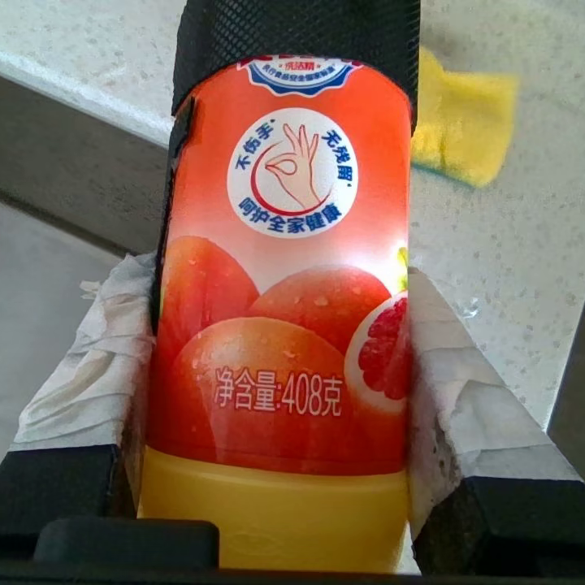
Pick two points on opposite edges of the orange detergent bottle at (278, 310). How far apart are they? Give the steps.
Real span ~ 4.9 cm
Edge pixels: (158, 307), (406, 314)
Span in pixels = sqrt((406 - 158)**2 + (314 - 307)**2) = 248 px
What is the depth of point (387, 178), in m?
0.105
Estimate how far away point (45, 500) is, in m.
0.077
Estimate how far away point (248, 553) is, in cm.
9.2
